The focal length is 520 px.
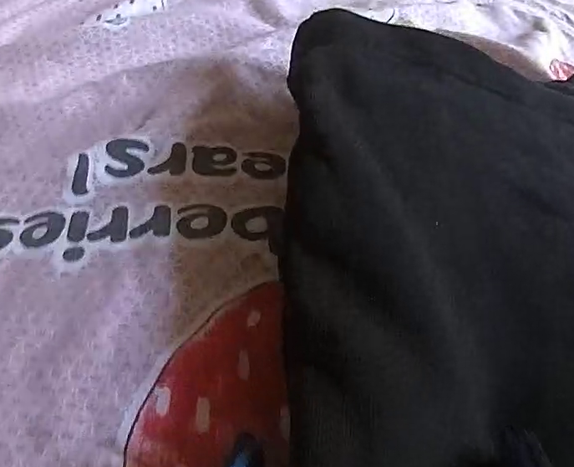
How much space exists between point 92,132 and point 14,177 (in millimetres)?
36

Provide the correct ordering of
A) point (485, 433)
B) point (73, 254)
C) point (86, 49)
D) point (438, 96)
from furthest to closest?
1. point (86, 49)
2. point (438, 96)
3. point (73, 254)
4. point (485, 433)

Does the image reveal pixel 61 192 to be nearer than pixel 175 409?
No

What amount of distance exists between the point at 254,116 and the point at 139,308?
0.328ft

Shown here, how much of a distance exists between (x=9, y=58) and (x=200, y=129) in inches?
4.90

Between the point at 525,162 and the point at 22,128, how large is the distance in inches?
7.89

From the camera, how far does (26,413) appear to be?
0.124 m

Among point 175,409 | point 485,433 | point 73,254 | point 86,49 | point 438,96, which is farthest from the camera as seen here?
point 86,49

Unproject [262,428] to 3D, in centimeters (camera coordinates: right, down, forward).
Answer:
(-0.7, 5.1, 13.0)

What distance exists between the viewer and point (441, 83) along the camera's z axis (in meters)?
0.193

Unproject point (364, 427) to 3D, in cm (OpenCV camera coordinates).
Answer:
(1.7, 4.3, 10.8)

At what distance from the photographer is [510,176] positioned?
0.165m

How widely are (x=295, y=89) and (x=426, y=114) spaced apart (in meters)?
0.047

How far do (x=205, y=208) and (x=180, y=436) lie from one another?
8.0 centimetres

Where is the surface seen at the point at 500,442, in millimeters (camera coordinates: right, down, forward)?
(50, 49, 106)

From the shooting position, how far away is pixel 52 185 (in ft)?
0.587

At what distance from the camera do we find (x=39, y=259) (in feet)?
0.518

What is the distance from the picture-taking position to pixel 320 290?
0.131m

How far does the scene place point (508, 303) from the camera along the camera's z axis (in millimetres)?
133

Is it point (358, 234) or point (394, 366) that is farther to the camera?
point (358, 234)

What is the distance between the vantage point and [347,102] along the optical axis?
17.5 centimetres

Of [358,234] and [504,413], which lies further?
[358,234]

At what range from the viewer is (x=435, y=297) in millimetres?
127
